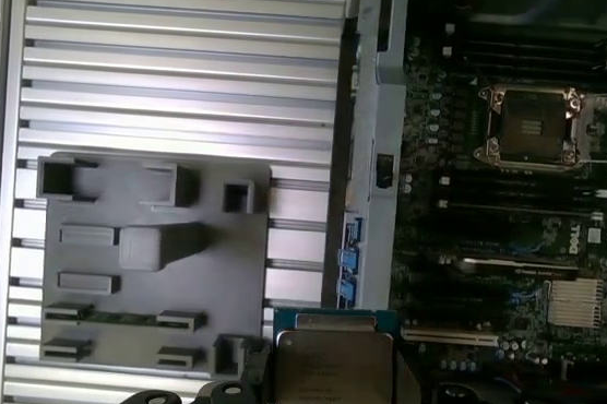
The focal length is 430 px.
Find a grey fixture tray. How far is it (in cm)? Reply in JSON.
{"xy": [154, 256], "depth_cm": 28.1}
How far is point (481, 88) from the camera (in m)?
0.392
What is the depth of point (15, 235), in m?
0.430
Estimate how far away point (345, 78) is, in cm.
39.6
